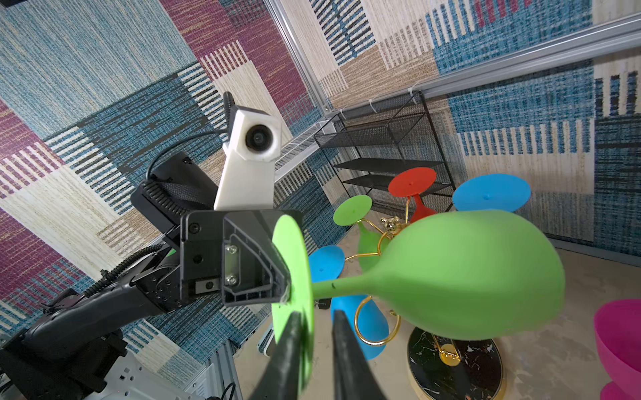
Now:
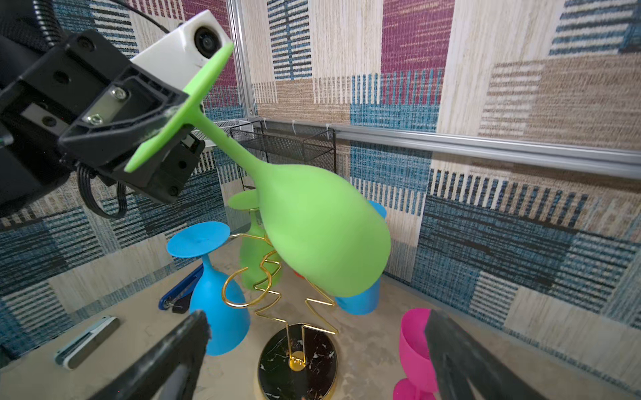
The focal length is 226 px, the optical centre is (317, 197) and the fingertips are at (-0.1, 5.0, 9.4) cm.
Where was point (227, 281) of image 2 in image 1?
[361, 304]
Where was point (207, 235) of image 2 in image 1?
[326, 262]
